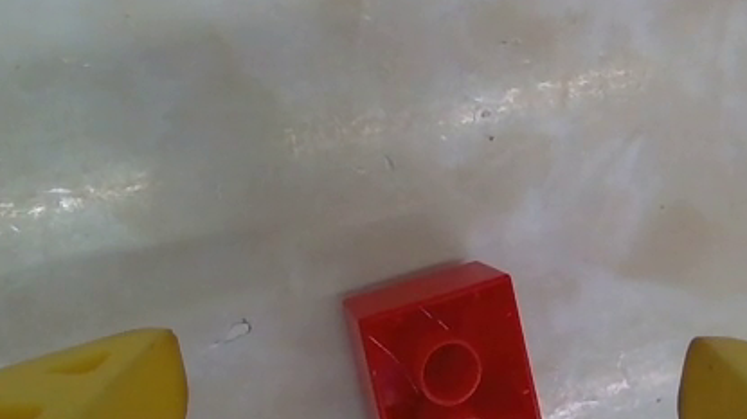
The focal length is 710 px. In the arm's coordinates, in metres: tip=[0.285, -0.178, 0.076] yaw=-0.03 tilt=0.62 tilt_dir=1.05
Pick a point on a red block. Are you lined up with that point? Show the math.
Red block: pixel (436, 338)
Where the gripper would land if it went straight down: (357, 307)
Gap right in the image ≈ 0.015 m
Gap up in the image ≈ -0.007 m
Image right, in the arm's axes = (cos(yaw), sin(yaw)) = (cos(-0.03), sin(-0.03)) = (1.000, -0.030)
Image up, in the arm's axes = (-sin(yaw), cos(yaw)) = (0.030, 1.000)
Move = gap right × image right + gap up × image up = 0.015 × (1.000, -0.030) + (-0.007) × (0.030, 1.000) = (0.015, -0.007) m
New position = tip + move = (0.285, -0.178) + (0.015, -0.007) = (0.300, -0.185) m
Length of the move = √(0.015² + (-0.007)²) = 0.017 m
Lined up (within 0.02 m)? 0.017 < 0.02, so yes
